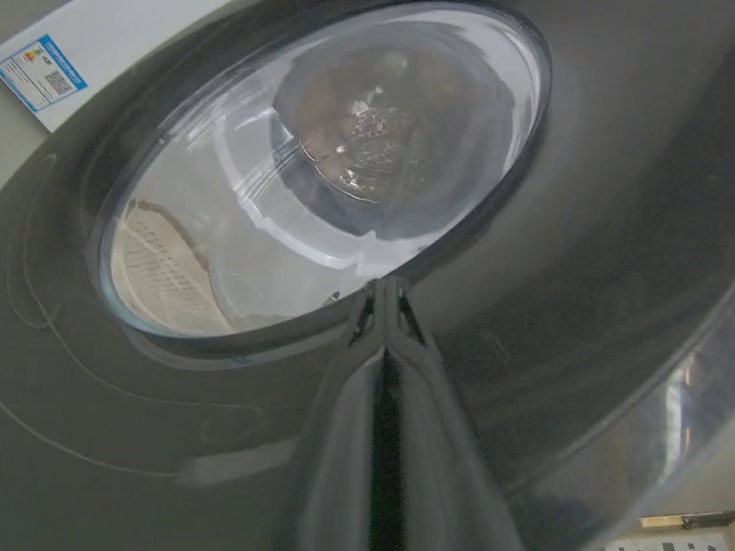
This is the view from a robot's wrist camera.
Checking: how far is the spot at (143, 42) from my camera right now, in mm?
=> Depth: 451 mm.
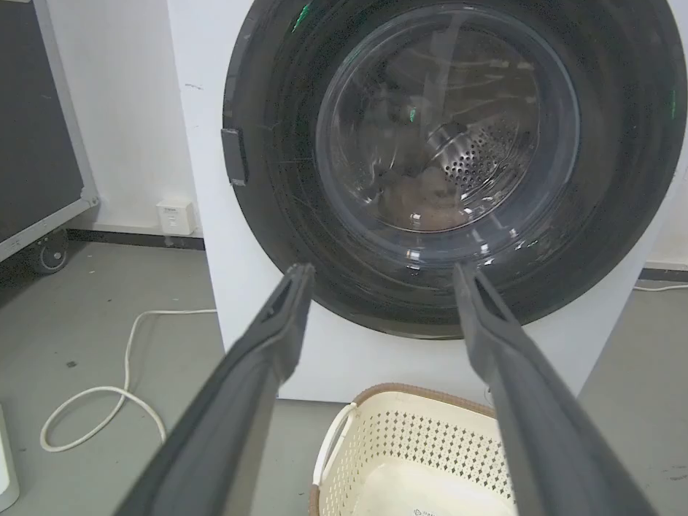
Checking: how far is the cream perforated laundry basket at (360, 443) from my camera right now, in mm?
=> Depth: 548 mm.
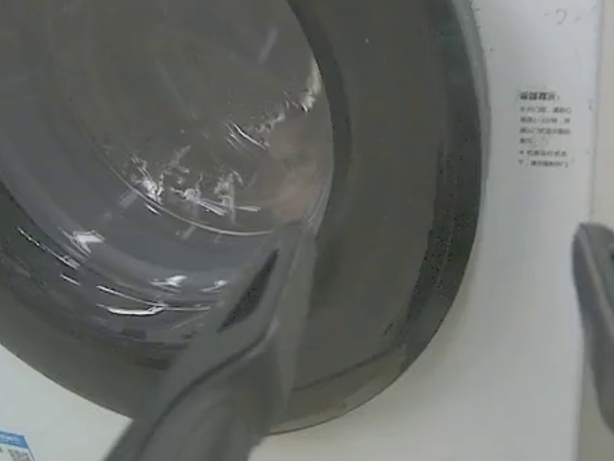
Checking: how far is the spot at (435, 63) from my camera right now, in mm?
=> Depth: 321 mm.
